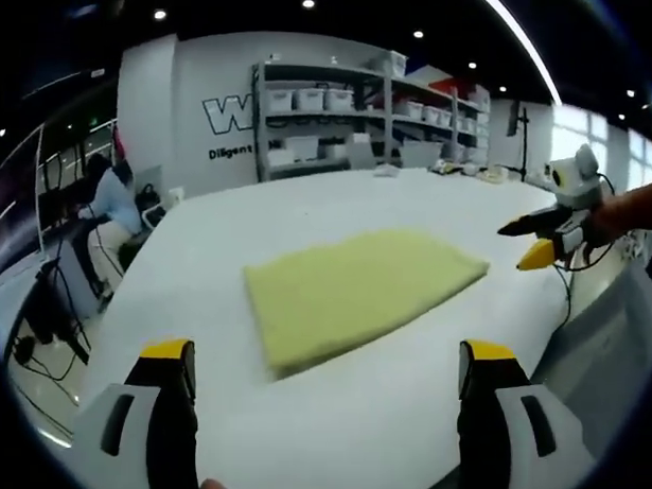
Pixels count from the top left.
The desk at pixel (215, 228) lies at roughly 21.8 inches from the camera.
The white table at pixel (305, 207) lies at roughly 26.3 inches from the camera.
The spot at (154, 272) lies at roughly 14.3 inches from the camera.
The pale yellow garment at pixel (359, 292) lies at roughly 11.8 inches from the camera.
The spot at (351, 431) lies at roughly 5.4 inches from the camera.
The spot at (311, 217) lies at roughly 22.7 inches from the camera.
Along the camera's viewing axis, the spot at (147, 273) is 14.1 inches out.
